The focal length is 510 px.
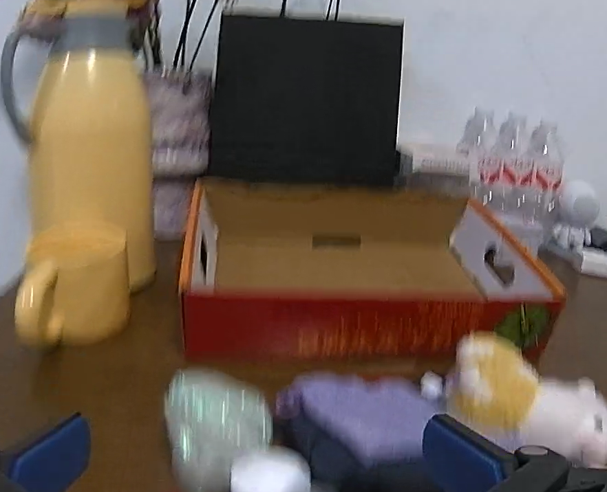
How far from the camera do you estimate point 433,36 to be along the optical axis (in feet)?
2.485

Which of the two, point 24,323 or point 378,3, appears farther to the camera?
point 378,3

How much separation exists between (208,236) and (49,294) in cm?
19.1

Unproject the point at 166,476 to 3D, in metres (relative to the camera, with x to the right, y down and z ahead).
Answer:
(-0.078, 0.133, 0.266)

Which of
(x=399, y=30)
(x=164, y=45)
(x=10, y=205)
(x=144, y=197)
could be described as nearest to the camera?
(x=144, y=197)

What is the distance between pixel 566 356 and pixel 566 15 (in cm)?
62.8

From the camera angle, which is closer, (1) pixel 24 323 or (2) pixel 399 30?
(1) pixel 24 323

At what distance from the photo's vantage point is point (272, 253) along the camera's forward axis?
1.883 feet

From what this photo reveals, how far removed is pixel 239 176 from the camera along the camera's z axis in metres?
0.700

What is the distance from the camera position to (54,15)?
1.450 ft

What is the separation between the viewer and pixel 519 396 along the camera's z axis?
28.6 cm

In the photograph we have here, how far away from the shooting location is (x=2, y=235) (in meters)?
0.809

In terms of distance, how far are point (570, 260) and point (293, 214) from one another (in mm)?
493

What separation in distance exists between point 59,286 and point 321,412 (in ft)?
0.807

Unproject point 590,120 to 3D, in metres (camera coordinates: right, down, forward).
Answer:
(0.519, -0.236, 0.802)

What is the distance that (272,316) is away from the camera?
37.6 cm

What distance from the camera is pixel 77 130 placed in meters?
0.452

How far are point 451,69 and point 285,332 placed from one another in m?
0.585

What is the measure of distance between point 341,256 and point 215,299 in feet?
0.791

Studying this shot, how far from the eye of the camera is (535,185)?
0.782 meters

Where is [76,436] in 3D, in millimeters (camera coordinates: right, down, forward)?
(-60, 50, 119)

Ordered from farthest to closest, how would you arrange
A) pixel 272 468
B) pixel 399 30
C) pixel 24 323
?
pixel 399 30 > pixel 24 323 > pixel 272 468

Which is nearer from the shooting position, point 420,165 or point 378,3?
point 420,165
